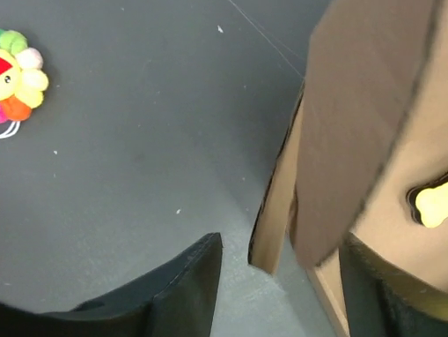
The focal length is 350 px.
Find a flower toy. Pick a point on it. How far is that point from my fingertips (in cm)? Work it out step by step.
Where the fingertips would meet: at (278, 241), depth ~ 14.9 cm
Flower toy: at (18, 79), depth ~ 24.6 cm
Forward = object depth - fingertip depth = 24.6 - 14.9 = 9.7 cm
Right of the fingertips ~ -18.8 cm
Down from the fingertips ~ -10.4 cm
Distance = sqrt(forward**2 + right**2 + down**2) = sqrt(9.7**2 + (-18.8)**2 + (-10.4)**2) = 23.6 cm
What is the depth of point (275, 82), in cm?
30.7
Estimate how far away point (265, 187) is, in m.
0.314
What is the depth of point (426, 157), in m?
0.345
